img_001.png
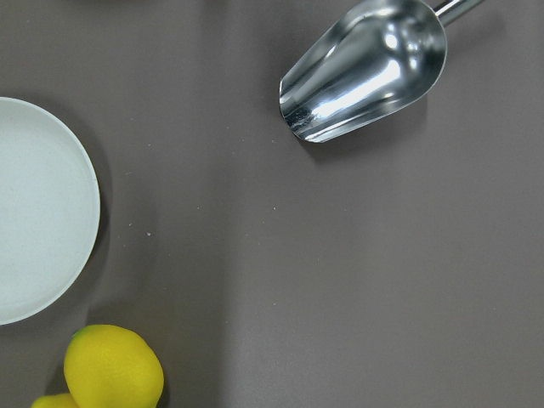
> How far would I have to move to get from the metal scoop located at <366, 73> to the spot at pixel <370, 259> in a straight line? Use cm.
16.5 cm
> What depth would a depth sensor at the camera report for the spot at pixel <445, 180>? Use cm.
36.2 cm
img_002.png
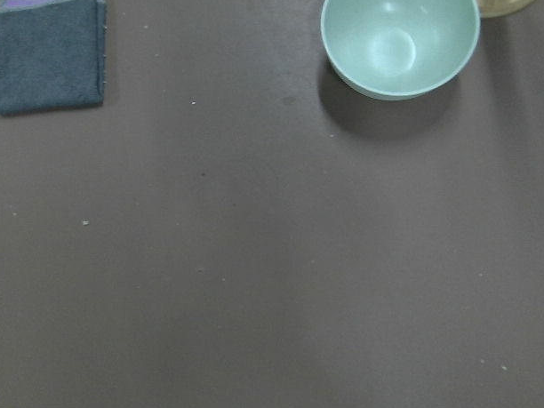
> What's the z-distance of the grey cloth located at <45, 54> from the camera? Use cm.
43.3 cm
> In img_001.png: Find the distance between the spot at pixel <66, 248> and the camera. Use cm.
35.9 cm
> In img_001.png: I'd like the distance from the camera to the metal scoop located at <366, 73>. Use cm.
34.2 cm
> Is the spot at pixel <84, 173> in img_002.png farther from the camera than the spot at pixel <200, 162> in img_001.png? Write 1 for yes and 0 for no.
1
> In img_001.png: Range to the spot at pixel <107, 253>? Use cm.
36.4 cm
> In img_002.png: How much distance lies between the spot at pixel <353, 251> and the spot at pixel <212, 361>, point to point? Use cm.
16.7 cm
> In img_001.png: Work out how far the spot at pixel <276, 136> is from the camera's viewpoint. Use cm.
36.7 cm
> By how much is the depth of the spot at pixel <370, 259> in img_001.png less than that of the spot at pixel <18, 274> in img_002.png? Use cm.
5.7 cm
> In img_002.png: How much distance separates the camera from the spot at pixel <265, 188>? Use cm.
40.3 cm
